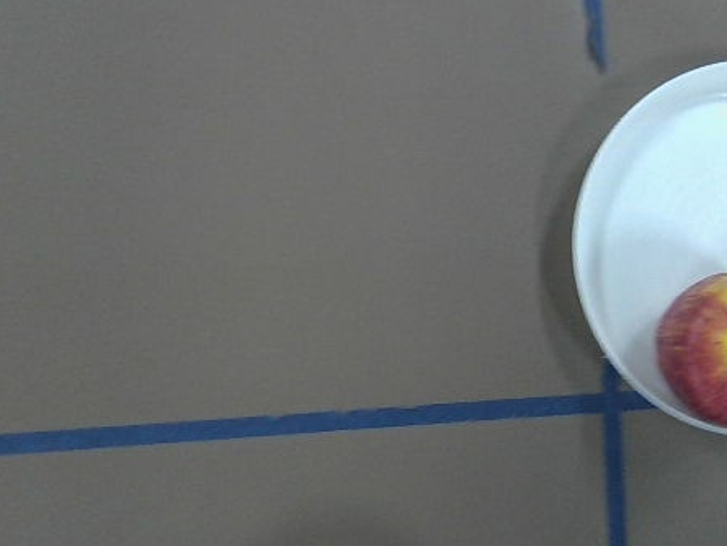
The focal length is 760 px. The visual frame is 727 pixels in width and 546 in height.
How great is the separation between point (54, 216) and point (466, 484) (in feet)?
0.78

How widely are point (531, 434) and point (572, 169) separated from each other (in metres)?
0.13

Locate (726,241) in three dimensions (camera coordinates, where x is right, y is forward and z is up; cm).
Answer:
(18.3, 37.3, 1.6)

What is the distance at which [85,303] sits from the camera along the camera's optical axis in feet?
1.22

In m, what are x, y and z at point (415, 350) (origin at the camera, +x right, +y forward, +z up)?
(0.026, 0.372, -0.038)

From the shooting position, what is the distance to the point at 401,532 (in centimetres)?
36.5

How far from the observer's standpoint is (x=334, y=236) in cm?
37.6

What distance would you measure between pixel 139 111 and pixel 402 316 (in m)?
0.16

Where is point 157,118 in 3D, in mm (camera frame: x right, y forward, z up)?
(-101, 380, 76)

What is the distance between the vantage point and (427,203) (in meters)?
0.38

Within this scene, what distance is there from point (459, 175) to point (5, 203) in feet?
0.72

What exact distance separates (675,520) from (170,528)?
0.799ft

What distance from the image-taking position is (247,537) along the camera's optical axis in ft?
1.20

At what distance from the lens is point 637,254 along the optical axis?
371mm

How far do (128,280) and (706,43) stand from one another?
31.7 centimetres

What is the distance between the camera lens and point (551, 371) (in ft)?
1.22

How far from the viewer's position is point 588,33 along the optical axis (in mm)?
385

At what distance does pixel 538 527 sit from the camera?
36.5 centimetres
